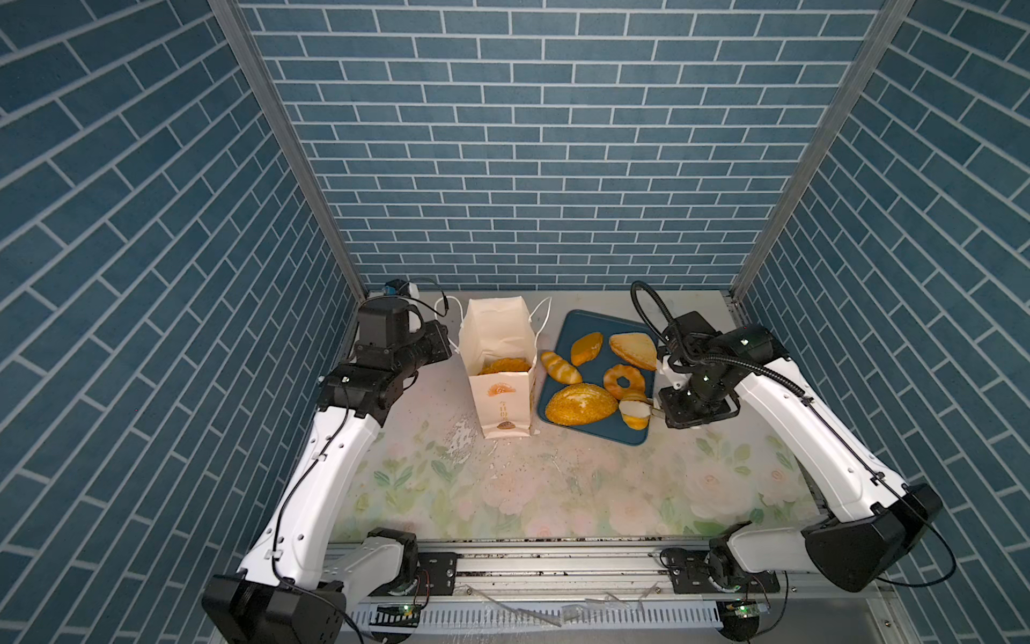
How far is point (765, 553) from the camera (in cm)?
57.8
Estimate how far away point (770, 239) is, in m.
1.12
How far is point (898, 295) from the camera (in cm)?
72.4
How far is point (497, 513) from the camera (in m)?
0.83
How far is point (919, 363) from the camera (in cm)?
68.1
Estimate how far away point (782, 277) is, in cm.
106.6
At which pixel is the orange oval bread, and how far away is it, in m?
(586, 348), 1.045 m
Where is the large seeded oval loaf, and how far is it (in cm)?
(574, 404), 93.0 cm
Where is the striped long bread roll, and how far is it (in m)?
(558, 366), 1.018 m
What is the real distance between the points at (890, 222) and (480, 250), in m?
0.93
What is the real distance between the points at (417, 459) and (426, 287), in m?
0.57
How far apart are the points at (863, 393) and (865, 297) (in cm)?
19.4
